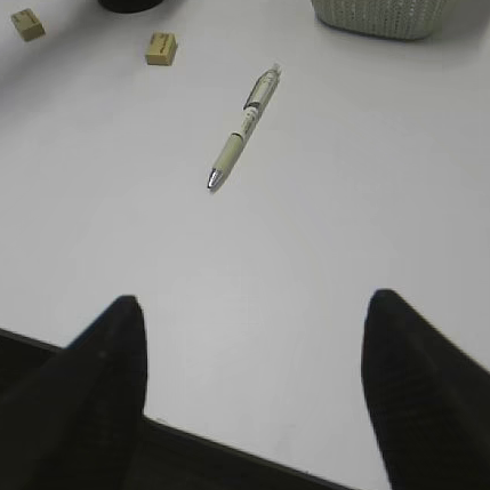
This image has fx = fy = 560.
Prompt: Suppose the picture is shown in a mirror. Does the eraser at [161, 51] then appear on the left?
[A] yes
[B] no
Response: B

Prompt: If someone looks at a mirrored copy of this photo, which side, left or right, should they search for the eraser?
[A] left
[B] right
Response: B

